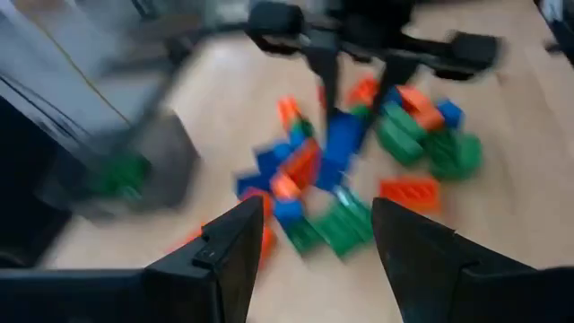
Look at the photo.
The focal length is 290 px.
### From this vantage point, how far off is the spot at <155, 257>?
385 mm

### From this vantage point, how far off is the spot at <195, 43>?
778 mm

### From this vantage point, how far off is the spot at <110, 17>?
3548 mm

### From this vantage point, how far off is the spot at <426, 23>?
582 mm

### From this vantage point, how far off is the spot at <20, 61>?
3000 mm

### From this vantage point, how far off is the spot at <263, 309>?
306 mm

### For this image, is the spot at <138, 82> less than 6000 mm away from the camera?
Yep

